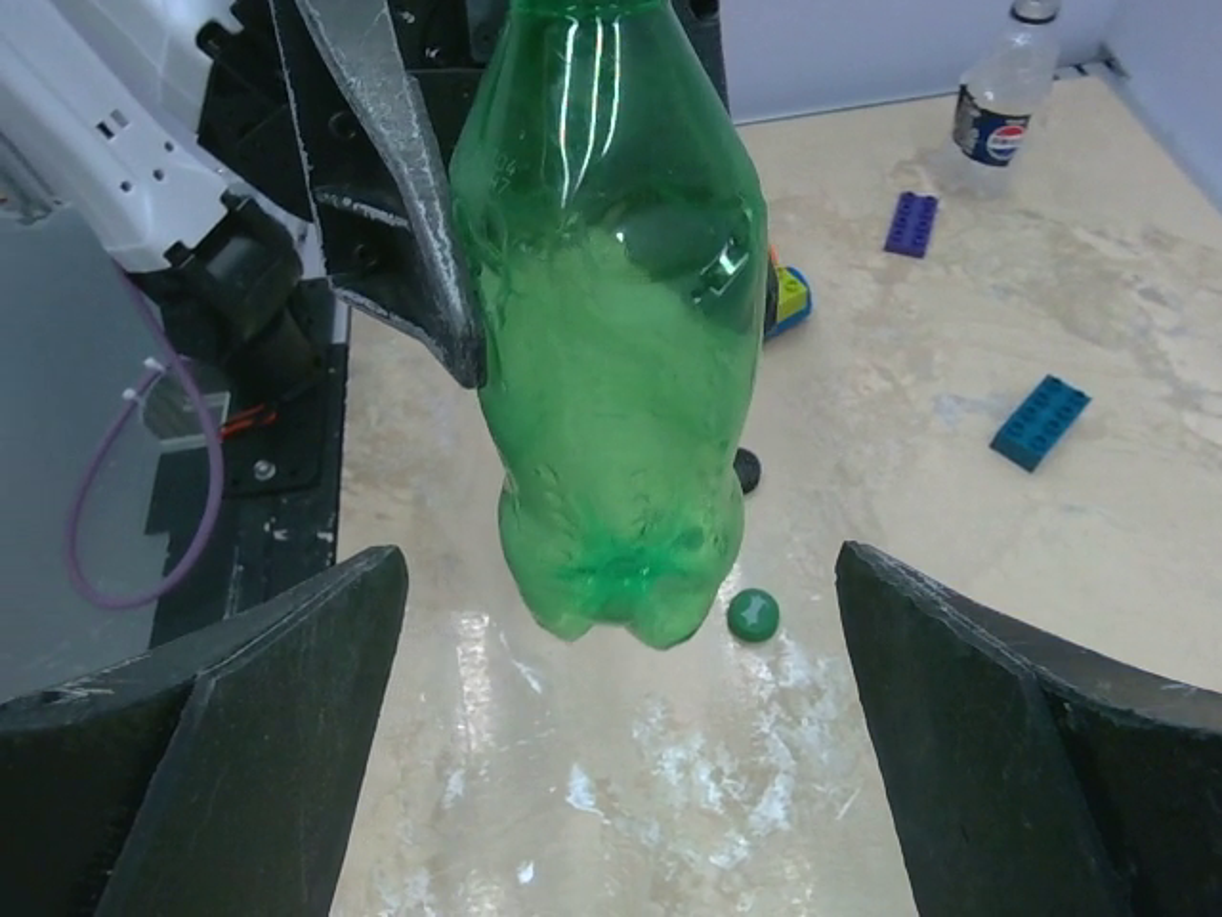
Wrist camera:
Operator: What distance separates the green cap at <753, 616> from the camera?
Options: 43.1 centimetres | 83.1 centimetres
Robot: 43.1 centimetres
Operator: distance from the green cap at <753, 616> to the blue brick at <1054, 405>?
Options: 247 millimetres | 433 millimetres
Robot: 247 millimetres
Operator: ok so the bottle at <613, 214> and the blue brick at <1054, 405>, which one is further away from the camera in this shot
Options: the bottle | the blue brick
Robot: the blue brick
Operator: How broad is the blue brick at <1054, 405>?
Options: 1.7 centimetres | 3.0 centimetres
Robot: 3.0 centimetres
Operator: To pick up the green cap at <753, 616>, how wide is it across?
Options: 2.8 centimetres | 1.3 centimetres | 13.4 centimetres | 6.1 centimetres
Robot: 2.8 centimetres
